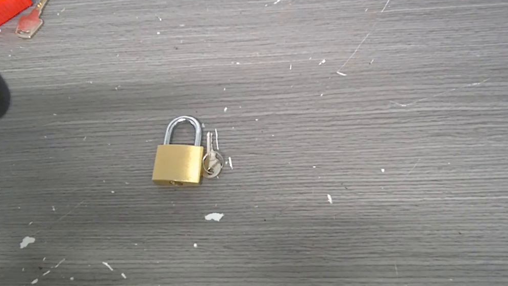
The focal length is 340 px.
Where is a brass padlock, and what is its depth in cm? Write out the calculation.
Location: (179, 159)
Edge pixels: (158, 148), (203, 152)
Size in pixels = √((203 − 158)² + (152 − 148)²) = 45 px
Real size ≈ 3.4 cm
Distance = focal length × real size / size in pixels = 340 × 3.4 / 45 = 25.7 cm
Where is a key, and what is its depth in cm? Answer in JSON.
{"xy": [29, 22], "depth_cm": 31.7}
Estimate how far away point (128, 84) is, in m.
0.286
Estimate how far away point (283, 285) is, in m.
0.224
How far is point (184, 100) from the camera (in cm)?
27.7
